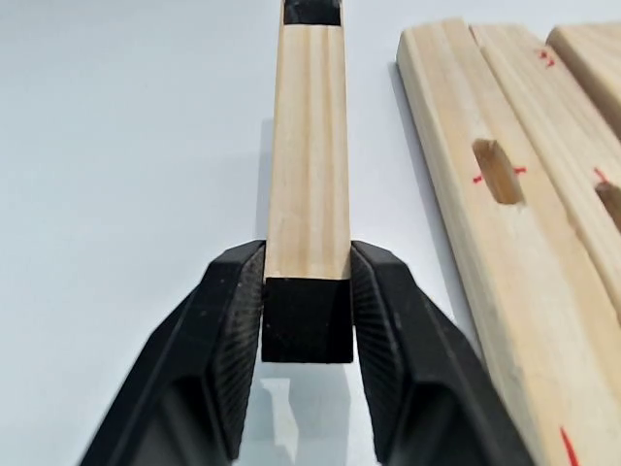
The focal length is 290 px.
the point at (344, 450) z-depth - 10 centimetres
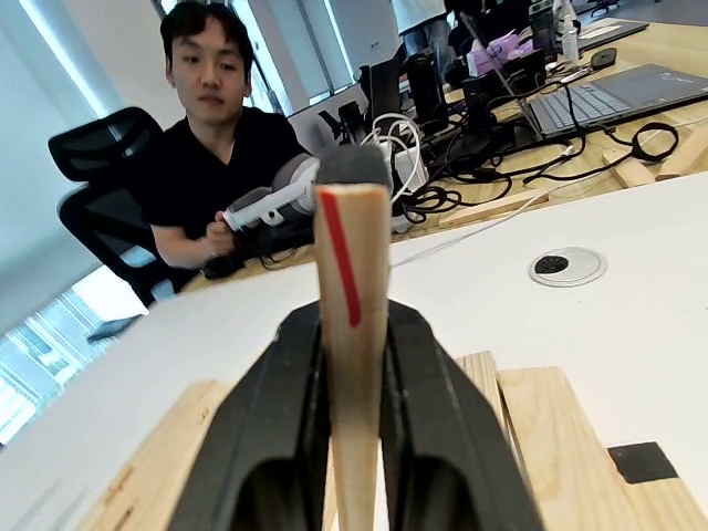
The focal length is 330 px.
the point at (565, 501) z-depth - 15 centimetres
